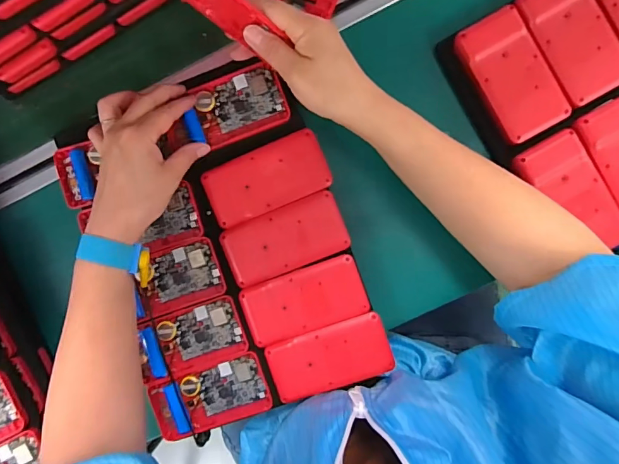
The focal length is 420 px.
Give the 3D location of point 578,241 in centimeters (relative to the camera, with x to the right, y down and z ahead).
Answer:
(21.4, 0.8, 35.1)

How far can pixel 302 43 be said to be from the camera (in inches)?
13.47

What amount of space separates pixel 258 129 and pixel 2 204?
0.968ft

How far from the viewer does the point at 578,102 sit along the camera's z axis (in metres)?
0.415

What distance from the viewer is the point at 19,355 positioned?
0.406 m

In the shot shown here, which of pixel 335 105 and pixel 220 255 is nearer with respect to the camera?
pixel 335 105

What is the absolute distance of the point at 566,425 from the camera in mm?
249

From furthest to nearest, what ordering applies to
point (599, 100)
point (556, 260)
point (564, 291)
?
point (599, 100)
point (556, 260)
point (564, 291)

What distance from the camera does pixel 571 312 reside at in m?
0.302

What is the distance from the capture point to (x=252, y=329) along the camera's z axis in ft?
1.381

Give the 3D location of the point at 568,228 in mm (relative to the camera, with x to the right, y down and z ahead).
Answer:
(207, -2, 353)

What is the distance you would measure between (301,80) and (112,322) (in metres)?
0.258

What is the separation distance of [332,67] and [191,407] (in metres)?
0.354

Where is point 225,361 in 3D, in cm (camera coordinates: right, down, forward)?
(-8.7, 13.3, 42.6)

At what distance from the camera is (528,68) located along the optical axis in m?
0.413

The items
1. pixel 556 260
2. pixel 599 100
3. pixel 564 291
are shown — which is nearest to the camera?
pixel 564 291

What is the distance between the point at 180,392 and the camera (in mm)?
421

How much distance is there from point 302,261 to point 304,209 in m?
0.052

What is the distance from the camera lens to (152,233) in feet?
1.405

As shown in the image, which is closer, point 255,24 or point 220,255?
point 255,24

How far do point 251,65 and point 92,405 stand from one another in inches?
13.40

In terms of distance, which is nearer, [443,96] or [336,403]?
[336,403]

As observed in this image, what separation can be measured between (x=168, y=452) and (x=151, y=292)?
0.965 m
